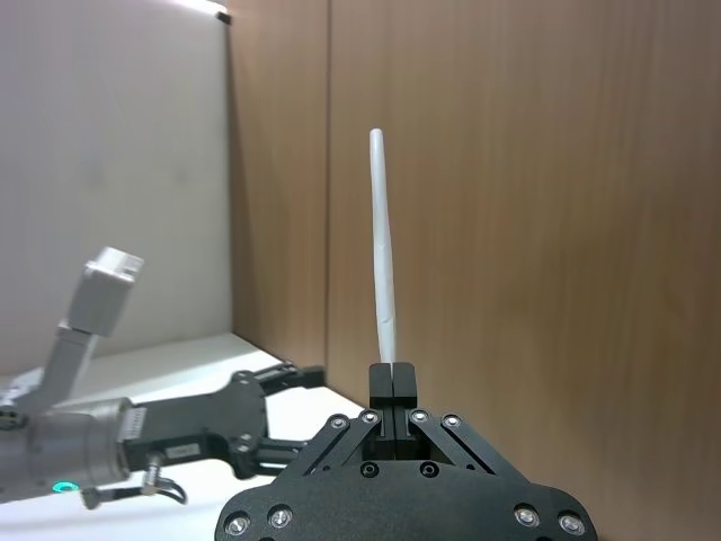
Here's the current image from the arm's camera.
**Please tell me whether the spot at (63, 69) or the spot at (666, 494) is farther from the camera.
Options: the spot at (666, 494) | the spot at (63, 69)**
the spot at (63, 69)

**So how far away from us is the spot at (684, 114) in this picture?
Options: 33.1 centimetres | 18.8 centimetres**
33.1 centimetres

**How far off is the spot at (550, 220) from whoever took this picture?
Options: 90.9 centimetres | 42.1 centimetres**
42.1 centimetres

